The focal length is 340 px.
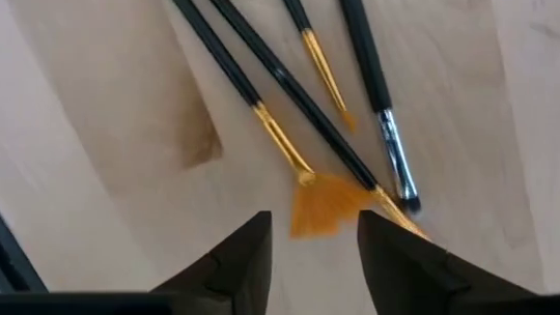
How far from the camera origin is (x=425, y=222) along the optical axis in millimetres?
121

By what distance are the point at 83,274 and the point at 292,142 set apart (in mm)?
99

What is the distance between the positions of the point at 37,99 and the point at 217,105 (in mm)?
62

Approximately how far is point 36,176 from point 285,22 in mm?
105

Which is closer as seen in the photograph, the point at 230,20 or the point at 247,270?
the point at 247,270

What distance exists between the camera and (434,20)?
0.104 metres

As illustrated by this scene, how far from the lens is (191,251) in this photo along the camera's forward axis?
12.8 centimetres

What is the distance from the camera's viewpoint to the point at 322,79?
0.360 ft

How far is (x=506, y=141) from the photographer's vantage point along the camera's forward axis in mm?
112

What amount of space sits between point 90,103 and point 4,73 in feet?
0.099

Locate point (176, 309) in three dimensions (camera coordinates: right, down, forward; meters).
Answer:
(-0.011, 0.016, 0.036)

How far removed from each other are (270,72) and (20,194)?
0.104 m

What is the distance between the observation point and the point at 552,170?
114 millimetres

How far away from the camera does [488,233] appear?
0.121 m

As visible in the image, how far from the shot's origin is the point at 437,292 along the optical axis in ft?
0.196

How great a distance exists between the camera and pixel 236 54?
109 mm

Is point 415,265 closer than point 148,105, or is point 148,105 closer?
point 415,265

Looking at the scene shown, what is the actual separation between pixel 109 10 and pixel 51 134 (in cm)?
4.8

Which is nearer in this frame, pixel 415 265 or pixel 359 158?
pixel 415 265

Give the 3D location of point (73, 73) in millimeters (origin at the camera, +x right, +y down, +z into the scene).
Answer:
(-69, -28, 113)

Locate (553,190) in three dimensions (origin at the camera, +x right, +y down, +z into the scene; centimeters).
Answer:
(9.6, 1.1, 11.6)
